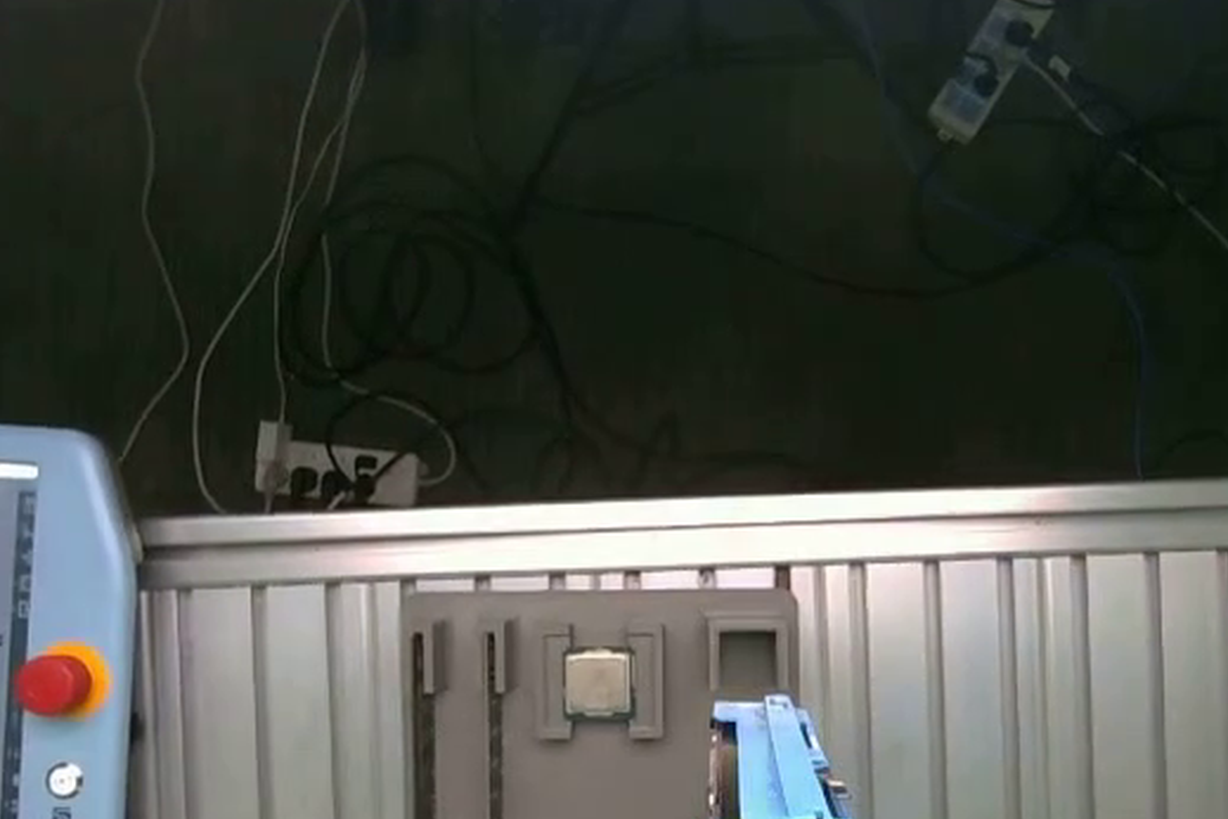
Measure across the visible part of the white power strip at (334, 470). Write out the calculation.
Physical size ≈ 22.5 cm
Opposite edges: (256, 457), (417, 485)
Apparent size = √((417 - 256)² + (485 - 457)²) = 163 px
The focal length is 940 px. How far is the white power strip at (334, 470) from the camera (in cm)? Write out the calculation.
Distance = focal length × physical size / apparent size = 940 × 22.5 / 163 = 129.8 cm
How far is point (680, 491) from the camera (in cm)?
132.1
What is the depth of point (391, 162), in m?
1.309
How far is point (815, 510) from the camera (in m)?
0.495
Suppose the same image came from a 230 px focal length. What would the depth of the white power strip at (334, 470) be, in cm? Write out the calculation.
Distance = focal length × physical size / apparent size = 230 × 22.5 / 163 = 31.7 cm
